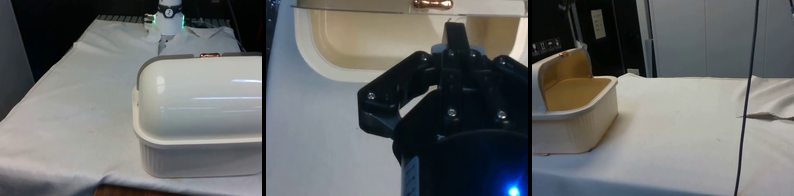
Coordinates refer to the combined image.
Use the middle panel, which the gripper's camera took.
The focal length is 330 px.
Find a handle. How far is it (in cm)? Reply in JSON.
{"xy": [431, 4], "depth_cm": 36.2}
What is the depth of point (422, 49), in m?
0.637
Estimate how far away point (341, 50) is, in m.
0.627
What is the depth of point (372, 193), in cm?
70.3
